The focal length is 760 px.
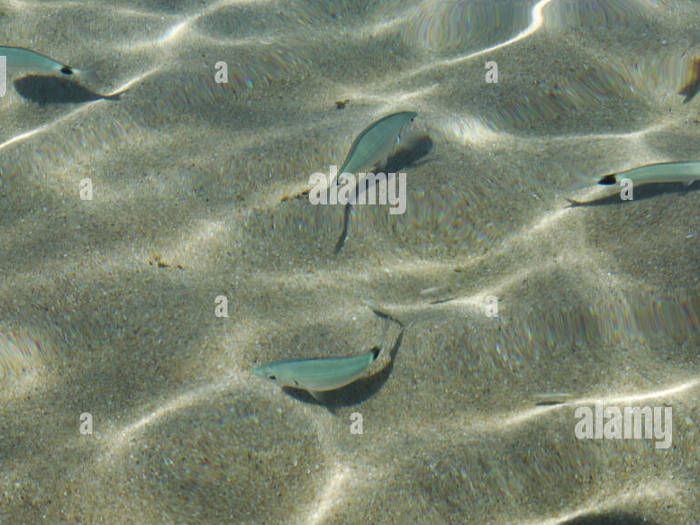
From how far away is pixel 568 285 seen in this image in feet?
8.05

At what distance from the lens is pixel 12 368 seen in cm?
238

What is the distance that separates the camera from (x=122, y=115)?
3.13 metres

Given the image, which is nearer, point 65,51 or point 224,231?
point 224,231

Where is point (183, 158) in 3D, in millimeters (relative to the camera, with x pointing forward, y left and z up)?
(2977, 657, 414)

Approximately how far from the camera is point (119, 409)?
2.29 m

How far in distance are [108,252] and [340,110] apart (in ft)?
3.61

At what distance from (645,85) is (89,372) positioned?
8.03 feet

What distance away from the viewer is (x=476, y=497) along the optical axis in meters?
2.07

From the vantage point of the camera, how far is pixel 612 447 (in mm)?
2119

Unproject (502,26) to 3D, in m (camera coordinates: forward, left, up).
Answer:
(3.39, -0.69, 1.07)

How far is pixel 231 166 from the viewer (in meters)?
2.92

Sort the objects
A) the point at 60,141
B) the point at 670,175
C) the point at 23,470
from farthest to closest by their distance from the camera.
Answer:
the point at 60,141 → the point at 670,175 → the point at 23,470

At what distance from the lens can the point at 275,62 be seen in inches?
132

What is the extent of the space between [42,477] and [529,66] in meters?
2.41

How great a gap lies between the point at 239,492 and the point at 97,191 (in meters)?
1.36

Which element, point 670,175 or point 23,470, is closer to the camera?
point 23,470

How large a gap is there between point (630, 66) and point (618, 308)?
1299 mm

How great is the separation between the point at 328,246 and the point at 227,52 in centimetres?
123

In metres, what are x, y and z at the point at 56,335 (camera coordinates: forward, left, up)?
(2.45, 0.94, -0.23)

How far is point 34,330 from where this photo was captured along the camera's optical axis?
2.45 m

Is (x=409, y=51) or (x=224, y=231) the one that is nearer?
(x=224, y=231)

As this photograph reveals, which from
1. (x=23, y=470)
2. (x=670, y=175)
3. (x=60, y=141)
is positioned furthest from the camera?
(x=60, y=141)
